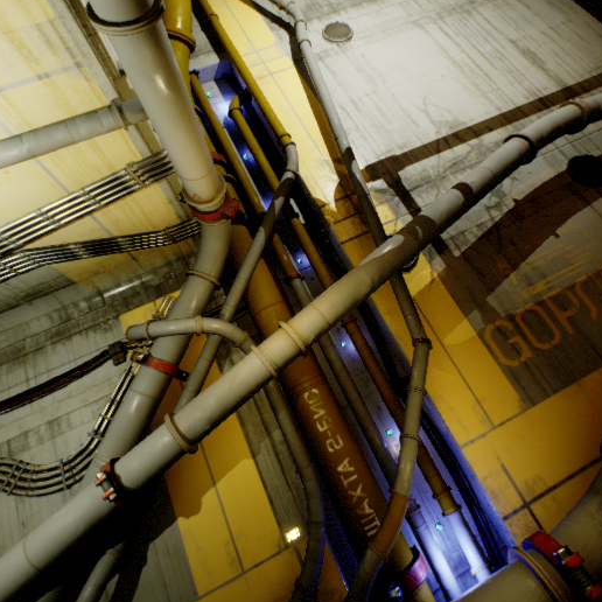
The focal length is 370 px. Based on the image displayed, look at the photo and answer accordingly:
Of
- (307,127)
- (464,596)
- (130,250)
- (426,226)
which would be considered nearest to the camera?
(464,596)

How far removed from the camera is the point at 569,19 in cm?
932

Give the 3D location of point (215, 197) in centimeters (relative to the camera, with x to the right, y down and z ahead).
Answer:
(-124, -152, 536)

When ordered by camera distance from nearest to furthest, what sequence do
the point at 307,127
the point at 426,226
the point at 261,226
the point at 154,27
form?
the point at 154,27 < the point at 426,226 < the point at 261,226 < the point at 307,127

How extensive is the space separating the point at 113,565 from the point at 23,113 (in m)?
5.54

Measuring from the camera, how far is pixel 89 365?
6514mm

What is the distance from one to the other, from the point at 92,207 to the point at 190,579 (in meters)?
5.35

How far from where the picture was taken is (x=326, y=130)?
324 inches

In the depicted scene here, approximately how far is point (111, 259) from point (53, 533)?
154 inches

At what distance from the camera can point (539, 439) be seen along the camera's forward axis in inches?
236

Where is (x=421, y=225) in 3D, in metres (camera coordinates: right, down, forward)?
(1.97, -1.24, 5.95)

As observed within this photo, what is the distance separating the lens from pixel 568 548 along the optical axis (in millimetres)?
4330

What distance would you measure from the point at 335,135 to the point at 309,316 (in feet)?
14.1

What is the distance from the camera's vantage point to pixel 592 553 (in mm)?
4425

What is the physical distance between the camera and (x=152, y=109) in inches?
150

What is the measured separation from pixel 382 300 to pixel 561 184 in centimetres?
474

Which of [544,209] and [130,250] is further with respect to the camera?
[544,209]

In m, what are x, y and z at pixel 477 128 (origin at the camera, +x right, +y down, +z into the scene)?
(4.03, -3.94, 8.13)

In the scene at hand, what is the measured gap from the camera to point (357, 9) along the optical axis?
31.7 ft

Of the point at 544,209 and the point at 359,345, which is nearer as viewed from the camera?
the point at 359,345

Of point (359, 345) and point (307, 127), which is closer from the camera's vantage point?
point (359, 345)

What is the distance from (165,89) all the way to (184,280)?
3972mm

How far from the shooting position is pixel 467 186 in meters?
6.18
